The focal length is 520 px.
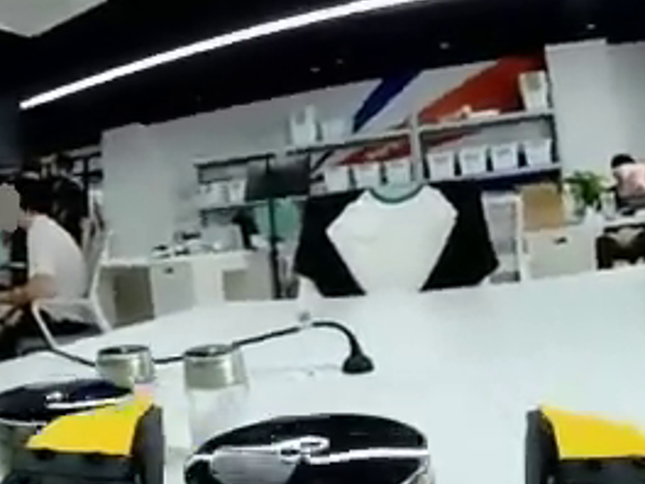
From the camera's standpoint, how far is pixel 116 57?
171.03 inches

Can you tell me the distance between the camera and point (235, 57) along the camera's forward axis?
495.4 cm

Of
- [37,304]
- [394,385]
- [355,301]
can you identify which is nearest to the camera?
[394,385]

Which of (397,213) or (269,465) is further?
(397,213)

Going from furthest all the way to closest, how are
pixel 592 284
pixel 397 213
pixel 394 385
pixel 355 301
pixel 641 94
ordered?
pixel 641 94 > pixel 397 213 > pixel 355 301 > pixel 592 284 > pixel 394 385

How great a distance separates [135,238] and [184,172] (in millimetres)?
939

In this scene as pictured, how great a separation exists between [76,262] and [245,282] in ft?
6.299

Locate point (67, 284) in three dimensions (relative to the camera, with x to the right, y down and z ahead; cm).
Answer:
(-115.2, 21.8, 214.3)

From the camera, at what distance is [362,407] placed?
1.512 feet

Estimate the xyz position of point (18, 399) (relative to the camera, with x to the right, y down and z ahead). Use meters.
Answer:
(-0.101, 0.055, 0.146)

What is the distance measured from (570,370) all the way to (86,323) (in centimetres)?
214.3

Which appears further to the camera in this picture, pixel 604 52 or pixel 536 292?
pixel 604 52

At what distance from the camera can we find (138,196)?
5652 millimetres

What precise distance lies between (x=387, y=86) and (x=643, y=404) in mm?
5204

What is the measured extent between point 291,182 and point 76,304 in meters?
2.218

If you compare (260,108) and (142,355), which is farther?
(260,108)

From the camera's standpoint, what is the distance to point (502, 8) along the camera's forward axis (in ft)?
14.093

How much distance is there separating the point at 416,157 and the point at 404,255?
3.990m

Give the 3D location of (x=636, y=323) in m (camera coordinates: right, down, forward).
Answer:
(0.391, 0.114, 0.561)

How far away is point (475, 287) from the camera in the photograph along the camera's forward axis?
111.1 centimetres

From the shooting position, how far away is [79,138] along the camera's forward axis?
545.0cm

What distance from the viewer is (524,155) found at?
4.688 metres

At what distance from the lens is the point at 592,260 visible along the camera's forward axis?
8.787 ft
